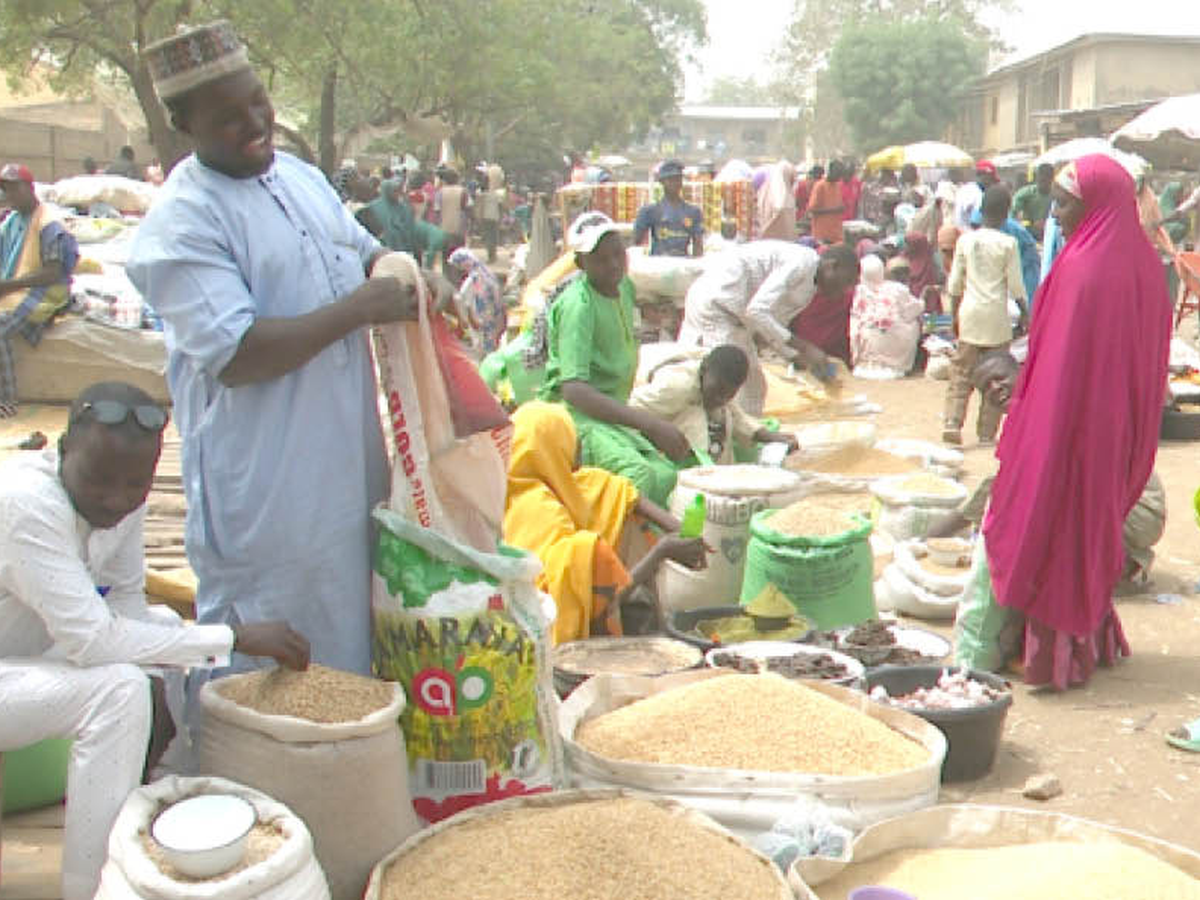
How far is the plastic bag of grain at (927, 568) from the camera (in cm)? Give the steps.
Edge pixels: (891, 564), (971, 564)
Actual size ≈ 30.2 cm
Size in pixels = 971 − 891 = 80 px
Focal length ≈ 1470 px
Distance = focal length × actual size / size in pixels = 1470 × 30.2 / 80 = 554.9 cm
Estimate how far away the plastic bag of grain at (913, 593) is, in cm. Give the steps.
Edge pixels: (875, 583), (957, 608)
Actual size ≈ 32.3 cm
Size in pixels = √((957 − 875)² + (608 − 583)²) = 86 px
Distance = focal length × actual size / size in pixels = 1470 × 32.3 / 86 = 552.1 cm
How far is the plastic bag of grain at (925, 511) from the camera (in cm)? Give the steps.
Edge pixels: (871, 494), (968, 494)
Actual size ≈ 40.4 cm
Size in pixels = 968 − 871 = 97 px
Distance = focal length × actual size / size in pixels = 1470 × 40.4 / 97 = 612.2 cm
